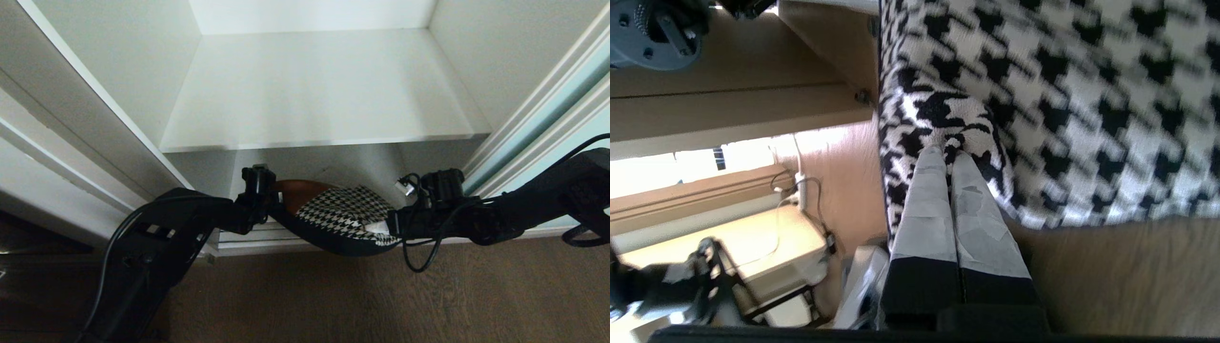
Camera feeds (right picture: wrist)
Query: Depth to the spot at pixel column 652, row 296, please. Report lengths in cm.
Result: 48.7 centimeters
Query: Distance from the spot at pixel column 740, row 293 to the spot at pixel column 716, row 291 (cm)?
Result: 4.1 centimeters
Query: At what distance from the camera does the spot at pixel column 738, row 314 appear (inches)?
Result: 19.8 inches
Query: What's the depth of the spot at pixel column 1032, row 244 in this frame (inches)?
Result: 22.3 inches
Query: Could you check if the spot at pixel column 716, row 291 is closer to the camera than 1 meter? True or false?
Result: true
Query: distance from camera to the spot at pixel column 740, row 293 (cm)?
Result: 52.6 centimeters
